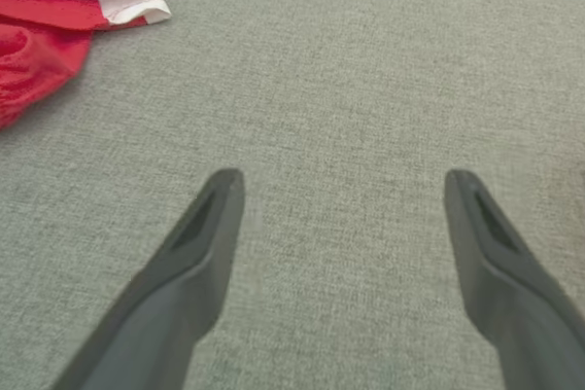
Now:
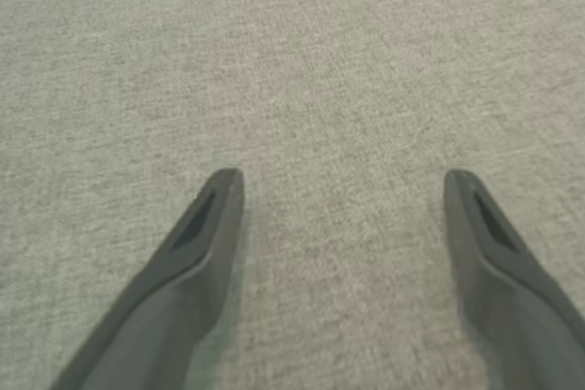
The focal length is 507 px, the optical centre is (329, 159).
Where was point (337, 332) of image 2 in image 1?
out of view
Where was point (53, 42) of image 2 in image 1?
out of view
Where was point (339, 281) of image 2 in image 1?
out of view
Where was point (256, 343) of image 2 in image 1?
[566, 112]
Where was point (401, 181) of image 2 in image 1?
out of view
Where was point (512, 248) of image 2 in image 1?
on the gripper
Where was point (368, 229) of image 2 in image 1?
out of view
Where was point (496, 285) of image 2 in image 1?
on the gripper
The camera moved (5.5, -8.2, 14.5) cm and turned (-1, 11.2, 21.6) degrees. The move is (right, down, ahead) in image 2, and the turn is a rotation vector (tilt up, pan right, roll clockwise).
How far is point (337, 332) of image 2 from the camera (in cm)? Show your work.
In image 1: out of view, so can't triangulate
Depth by eye ≈ 8.4 cm
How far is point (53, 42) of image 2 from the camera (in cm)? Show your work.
In image 1: out of view, so can't triangulate
Depth by eye ≈ 15.5 cm
